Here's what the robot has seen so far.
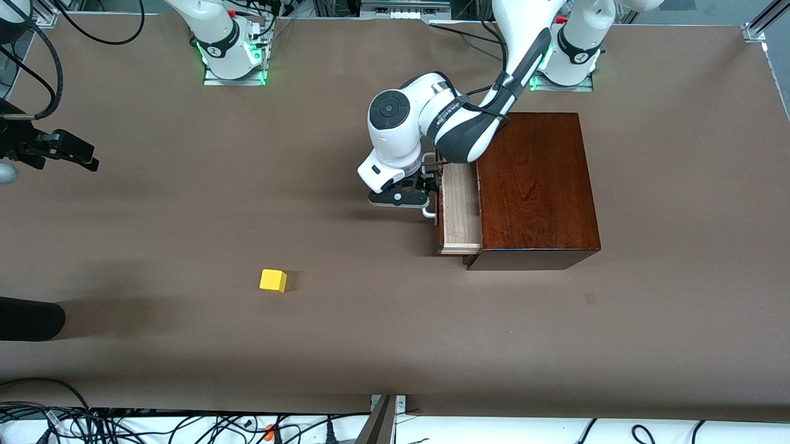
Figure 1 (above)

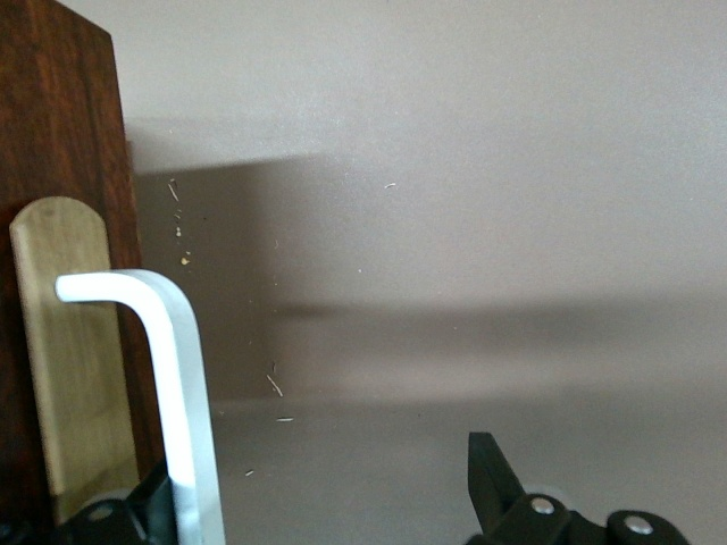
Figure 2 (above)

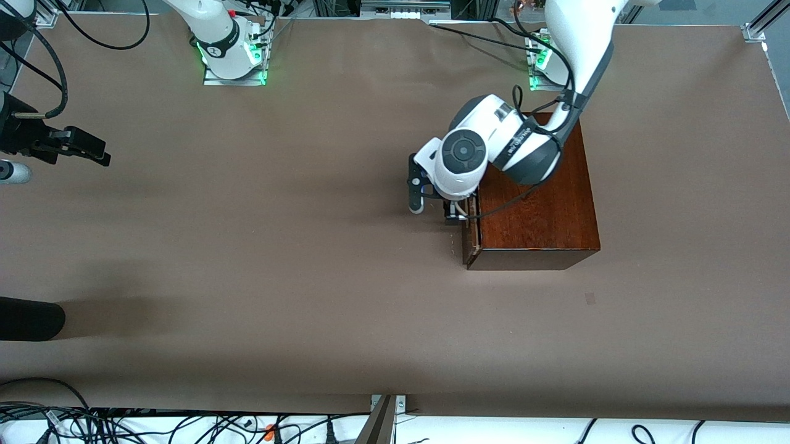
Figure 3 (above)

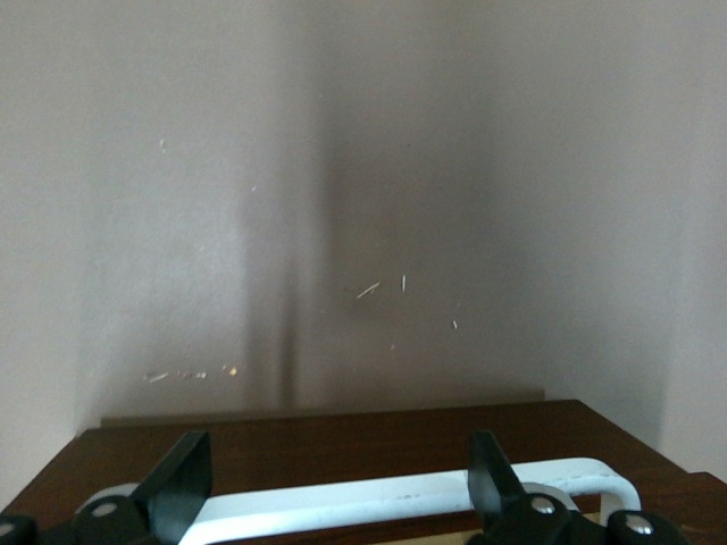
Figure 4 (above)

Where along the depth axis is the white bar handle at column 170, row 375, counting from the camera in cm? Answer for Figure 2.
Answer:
11.3 centimetres from the camera.
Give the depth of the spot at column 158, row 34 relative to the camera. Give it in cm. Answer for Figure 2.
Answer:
Looks like 27.5 centimetres.
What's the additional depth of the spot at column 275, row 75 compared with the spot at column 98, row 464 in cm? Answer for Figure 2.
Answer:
It's 14.3 centimetres deeper.
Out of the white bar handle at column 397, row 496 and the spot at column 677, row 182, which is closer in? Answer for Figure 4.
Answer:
Closer: the white bar handle at column 397, row 496
